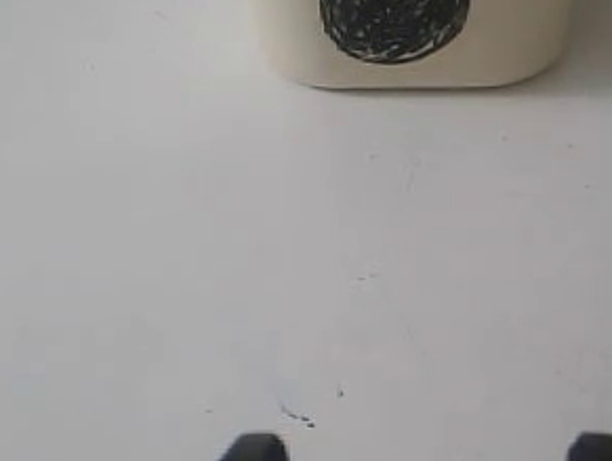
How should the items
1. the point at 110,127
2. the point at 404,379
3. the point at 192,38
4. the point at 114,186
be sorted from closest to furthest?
the point at 404,379
the point at 114,186
the point at 110,127
the point at 192,38

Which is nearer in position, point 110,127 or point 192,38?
point 110,127

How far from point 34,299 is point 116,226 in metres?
0.050

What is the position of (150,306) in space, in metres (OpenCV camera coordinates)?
(-0.056, 0.028, 0.386)

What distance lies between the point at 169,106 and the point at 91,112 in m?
0.036

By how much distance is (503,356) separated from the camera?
34.8 cm

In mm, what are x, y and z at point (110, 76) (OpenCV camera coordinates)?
(-97, -77, 536)

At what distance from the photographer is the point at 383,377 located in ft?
1.132

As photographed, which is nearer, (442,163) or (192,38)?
(442,163)

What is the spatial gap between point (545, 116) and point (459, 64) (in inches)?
1.86

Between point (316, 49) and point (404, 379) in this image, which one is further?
point (316, 49)

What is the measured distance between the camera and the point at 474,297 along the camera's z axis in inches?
14.76

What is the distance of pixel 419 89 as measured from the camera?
1.642ft

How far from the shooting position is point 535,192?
1.396 feet

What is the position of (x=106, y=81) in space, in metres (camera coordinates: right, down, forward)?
(-0.099, -0.075, 0.532)

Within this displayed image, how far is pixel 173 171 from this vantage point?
0.460m

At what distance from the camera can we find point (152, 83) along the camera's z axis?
1.728 feet

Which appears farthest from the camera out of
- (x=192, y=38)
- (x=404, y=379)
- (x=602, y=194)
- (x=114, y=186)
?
(x=192, y=38)

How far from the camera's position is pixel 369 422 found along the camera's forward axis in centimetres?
33.0

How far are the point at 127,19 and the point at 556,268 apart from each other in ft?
1.015

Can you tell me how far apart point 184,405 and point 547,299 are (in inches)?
5.27

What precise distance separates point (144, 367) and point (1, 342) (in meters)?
0.054

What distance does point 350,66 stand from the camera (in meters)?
0.486
